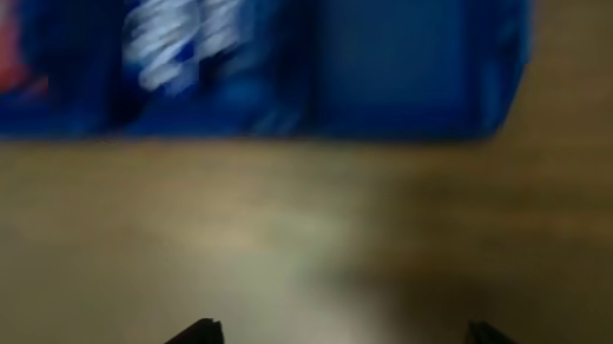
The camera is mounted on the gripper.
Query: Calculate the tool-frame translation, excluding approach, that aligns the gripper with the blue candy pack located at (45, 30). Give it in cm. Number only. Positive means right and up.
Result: [-13.0, +6.2]
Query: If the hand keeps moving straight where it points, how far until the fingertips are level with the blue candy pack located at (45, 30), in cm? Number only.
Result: 10.1
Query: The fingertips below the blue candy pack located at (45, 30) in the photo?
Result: yes
